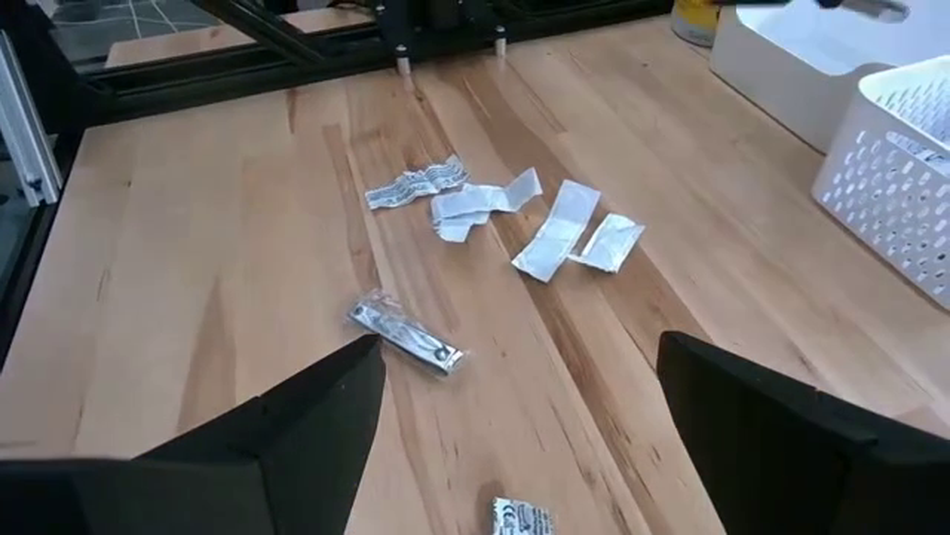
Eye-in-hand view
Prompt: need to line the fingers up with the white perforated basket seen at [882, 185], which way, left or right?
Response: right

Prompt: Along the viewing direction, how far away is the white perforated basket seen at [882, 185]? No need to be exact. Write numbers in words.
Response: twelve inches

